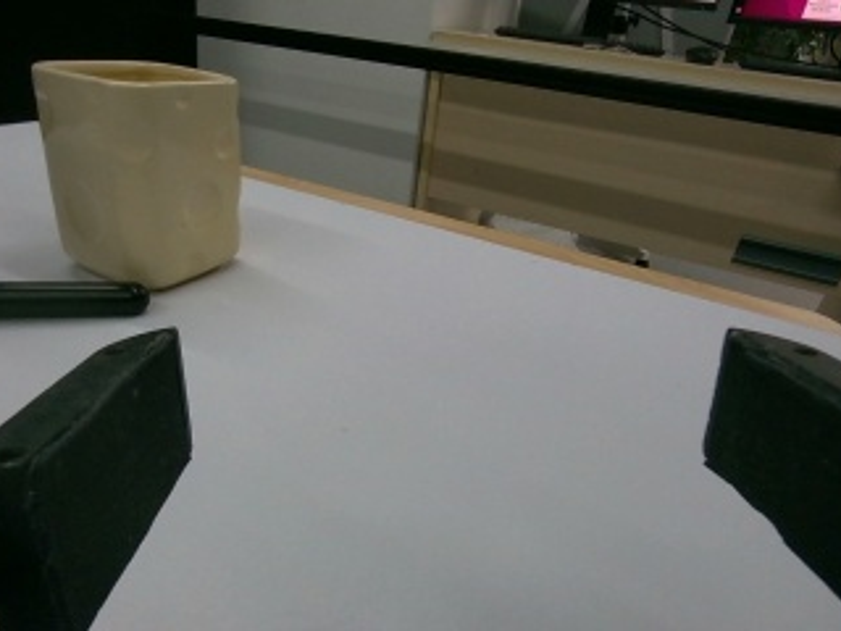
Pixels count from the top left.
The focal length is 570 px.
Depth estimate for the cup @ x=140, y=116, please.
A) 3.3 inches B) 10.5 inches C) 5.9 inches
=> B)
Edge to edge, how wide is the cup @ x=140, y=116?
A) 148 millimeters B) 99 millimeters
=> B)
